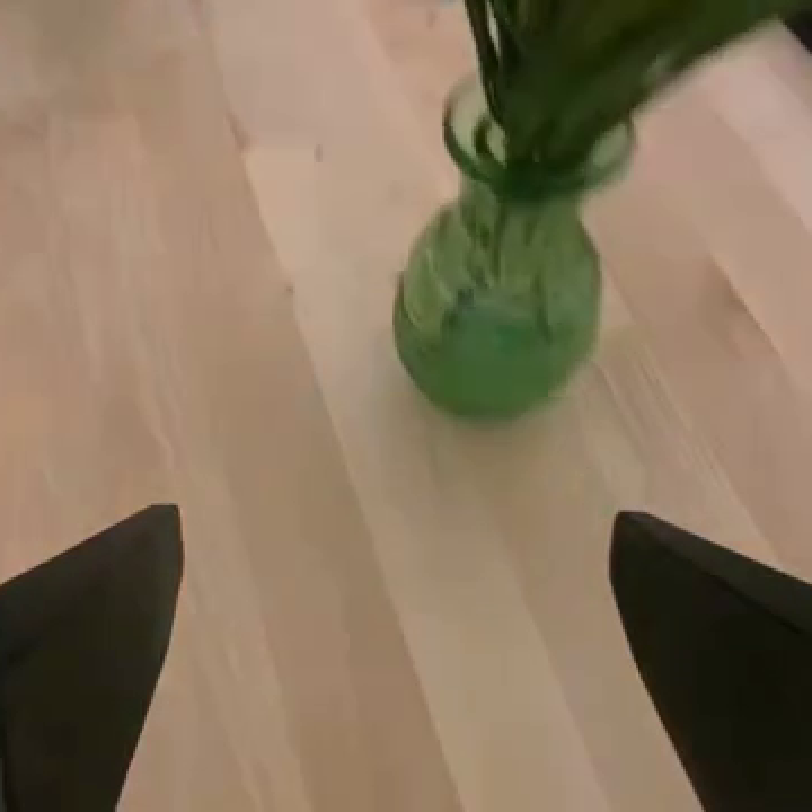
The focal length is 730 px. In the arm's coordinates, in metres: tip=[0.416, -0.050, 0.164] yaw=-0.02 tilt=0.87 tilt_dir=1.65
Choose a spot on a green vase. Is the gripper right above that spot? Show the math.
Green vase: at (497, 305)
Where the gripper would land: (420, 694)
Gap right in the image ≈ 0.031 m
Gap up in the image ≈ 0.107 m
Image right, in the arm's axes = (cos(yaw), sin(yaw)) = (cos(-0.02), sin(-0.02)) = (1.000, -0.020)
Image up, in the arm's axes = (-sin(yaw), cos(yaw)) = (0.020, 1.000)
Move = gap right × image right + gap up × image up = 0.031 × (1.000, -0.020) + 0.107 × (0.020, 1.000) = (0.033, 0.106) m
Target = tip + move = (0.416, -0.050) + (0.033, 0.106) = (0.449, 0.056) m
Distance to move = √(0.033² + 0.106²) = 0.111 m
Lined up (within 0.02 m)? 0.111 ≥ 0.02, so no
